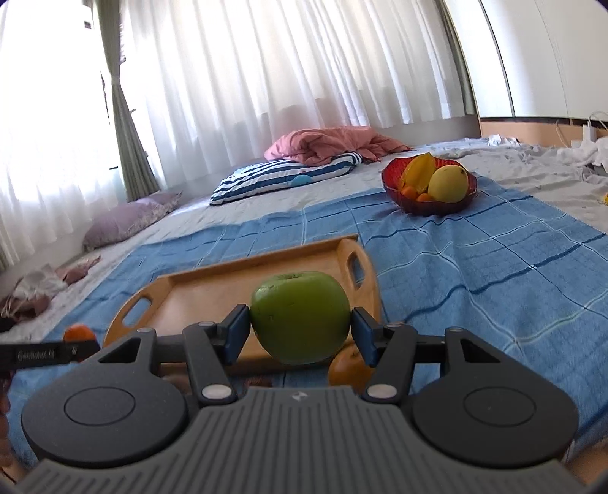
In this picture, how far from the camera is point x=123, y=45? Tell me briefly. Approximately 143 cm.
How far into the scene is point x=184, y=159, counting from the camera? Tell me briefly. It's roughly 179 cm from the lens.
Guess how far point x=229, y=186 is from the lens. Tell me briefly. Its depth is about 136 cm.
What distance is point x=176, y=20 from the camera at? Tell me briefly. About 140 cm from the camera.
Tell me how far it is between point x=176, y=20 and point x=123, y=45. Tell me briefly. Just about 46 cm.
